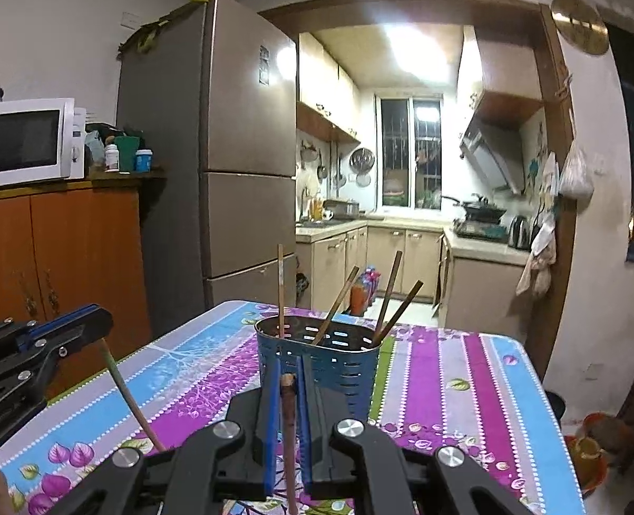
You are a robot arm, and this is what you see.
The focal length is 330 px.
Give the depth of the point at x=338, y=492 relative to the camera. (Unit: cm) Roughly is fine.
6 centimeters
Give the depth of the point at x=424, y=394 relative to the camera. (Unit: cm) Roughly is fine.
46 centimeters
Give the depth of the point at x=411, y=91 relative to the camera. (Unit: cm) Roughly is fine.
324 centimeters
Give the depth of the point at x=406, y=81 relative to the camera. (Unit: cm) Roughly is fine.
303 centimeters
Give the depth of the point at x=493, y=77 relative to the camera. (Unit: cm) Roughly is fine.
136 centimeters
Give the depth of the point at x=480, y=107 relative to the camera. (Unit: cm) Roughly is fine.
169 centimeters
